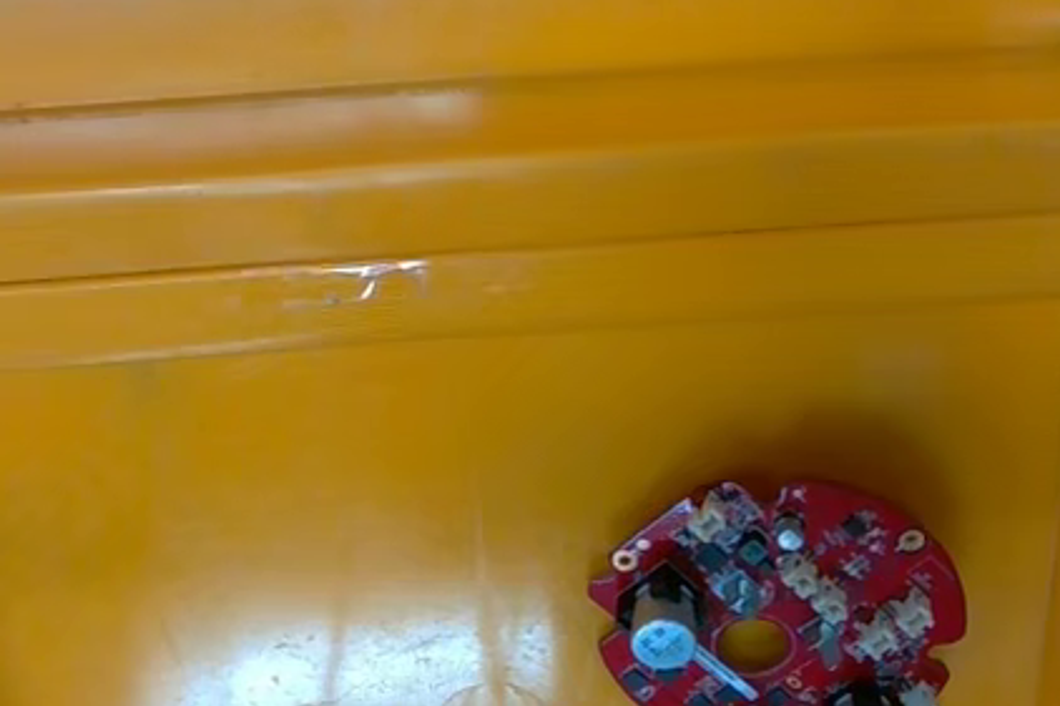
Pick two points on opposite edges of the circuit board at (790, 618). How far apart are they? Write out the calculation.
Actual size: about 8.7 cm
Endpoints: (617, 623), (966, 613)
Apparent size = sqrt((966 - 617)^2 + (623 - 613)^2) = 349 px
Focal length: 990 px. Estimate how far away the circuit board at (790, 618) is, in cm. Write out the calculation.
Distance = focal length * actual size / apparent size = 990 * 8.7 / 349 = 24.7 cm
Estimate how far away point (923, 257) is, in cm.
16.0
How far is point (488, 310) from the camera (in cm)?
16.1
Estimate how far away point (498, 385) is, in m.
0.234
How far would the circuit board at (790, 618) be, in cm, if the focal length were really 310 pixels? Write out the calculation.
Distance = focal length * actual size / apparent size = 310 * 8.7 / 349 = 7.7 cm
